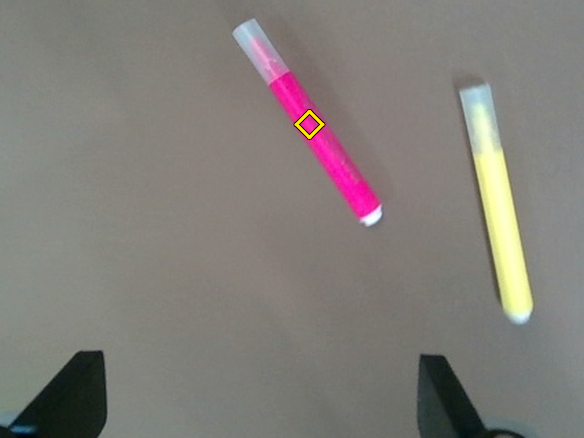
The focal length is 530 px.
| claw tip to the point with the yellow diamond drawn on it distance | 16 centimeters |
